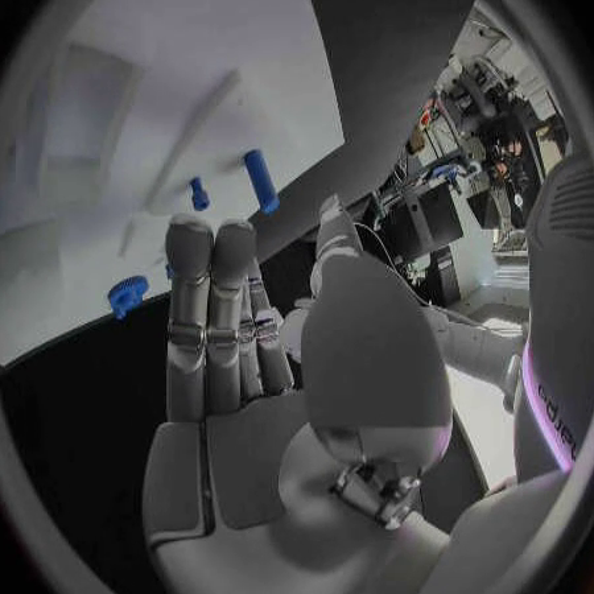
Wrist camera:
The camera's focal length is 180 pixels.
Of the spot at x=272, y=152 and the spot at x=164, y=281, the one in front from the camera's view is the spot at x=272, y=152.
The straight-line distance between the spot at x=218, y=120 and the spot at x=380, y=131 is 223 millimeters.
The segment joining the spot at x=272, y=152 and the spot at x=291, y=186 has a length of 102 millimeters.
The 3D distance between the spot at x=164, y=281 and the spot at x=277, y=235 comes to 296 millimeters.
